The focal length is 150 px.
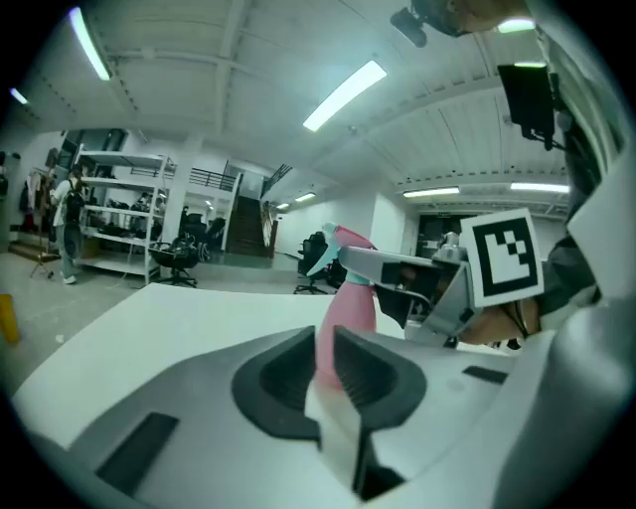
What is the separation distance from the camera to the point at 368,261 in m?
0.16

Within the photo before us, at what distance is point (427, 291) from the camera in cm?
11.2

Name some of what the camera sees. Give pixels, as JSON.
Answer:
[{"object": "bottle", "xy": [348, 297]}]

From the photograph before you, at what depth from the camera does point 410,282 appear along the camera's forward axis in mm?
124

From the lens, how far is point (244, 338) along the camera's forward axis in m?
0.25

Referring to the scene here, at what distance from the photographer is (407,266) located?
0.13 meters

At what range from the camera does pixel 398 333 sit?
1.228ft
